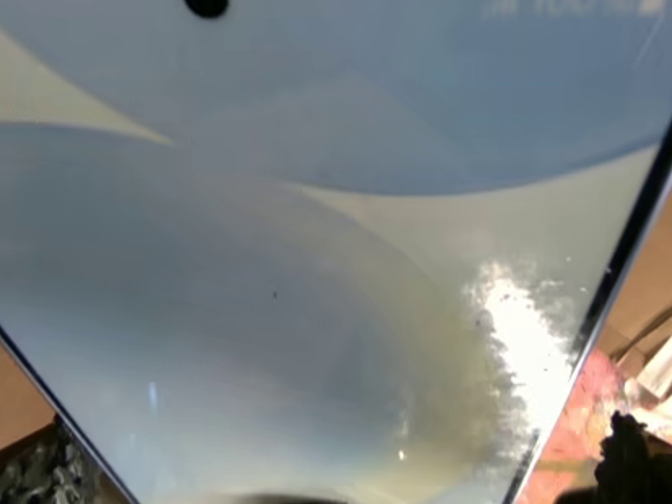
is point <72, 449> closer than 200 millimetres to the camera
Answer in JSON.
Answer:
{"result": true}
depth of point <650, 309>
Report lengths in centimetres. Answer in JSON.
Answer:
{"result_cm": 83.9}
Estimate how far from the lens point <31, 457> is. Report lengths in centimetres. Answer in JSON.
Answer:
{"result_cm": 7.9}
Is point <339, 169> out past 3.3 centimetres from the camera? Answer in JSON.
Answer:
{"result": true}
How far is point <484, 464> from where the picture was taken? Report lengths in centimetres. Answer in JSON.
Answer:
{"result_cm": 9.0}
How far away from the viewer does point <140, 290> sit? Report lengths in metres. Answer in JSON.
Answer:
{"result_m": 0.069}
